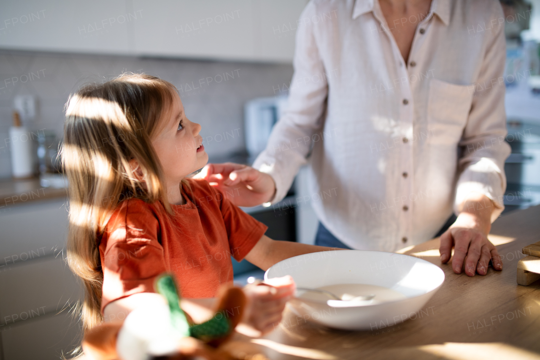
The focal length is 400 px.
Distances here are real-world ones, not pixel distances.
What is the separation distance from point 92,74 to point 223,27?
815 mm

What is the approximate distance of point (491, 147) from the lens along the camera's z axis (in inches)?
46.8

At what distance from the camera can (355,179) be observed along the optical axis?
1.34 metres

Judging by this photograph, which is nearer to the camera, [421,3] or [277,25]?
[421,3]

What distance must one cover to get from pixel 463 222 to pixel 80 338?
124 centimetres

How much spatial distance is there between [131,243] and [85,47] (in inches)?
65.8

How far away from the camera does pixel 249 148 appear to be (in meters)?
2.99

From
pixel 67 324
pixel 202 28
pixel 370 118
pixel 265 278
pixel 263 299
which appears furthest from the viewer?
pixel 202 28

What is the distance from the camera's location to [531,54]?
254 cm

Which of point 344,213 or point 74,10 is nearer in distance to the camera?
point 344,213

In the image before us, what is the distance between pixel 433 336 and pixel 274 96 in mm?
2801

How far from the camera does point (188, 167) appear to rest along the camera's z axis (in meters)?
0.86

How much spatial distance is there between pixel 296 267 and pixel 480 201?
0.56m

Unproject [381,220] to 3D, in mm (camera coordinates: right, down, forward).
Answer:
(366, 133, 1327)

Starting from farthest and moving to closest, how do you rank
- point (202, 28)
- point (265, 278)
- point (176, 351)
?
point (202, 28)
point (265, 278)
point (176, 351)

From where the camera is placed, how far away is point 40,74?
2160mm

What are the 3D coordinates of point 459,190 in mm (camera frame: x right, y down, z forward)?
(514, 30, 1094)

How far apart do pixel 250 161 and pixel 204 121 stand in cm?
43

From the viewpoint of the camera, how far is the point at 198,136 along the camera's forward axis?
92 centimetres

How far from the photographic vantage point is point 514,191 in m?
2.67

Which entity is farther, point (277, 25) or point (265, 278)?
point (277, 25)

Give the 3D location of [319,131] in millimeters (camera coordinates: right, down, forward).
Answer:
(183, -177, 1485)

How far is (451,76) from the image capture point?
1.28m
